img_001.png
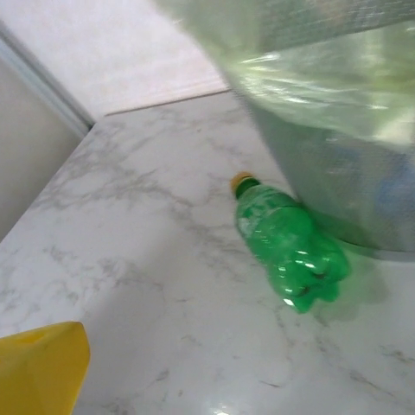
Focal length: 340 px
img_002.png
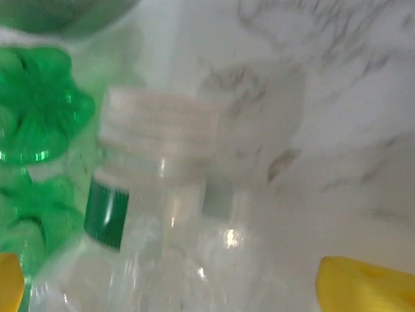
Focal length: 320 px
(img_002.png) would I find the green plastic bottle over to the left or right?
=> left
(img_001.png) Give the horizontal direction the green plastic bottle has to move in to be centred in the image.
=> left
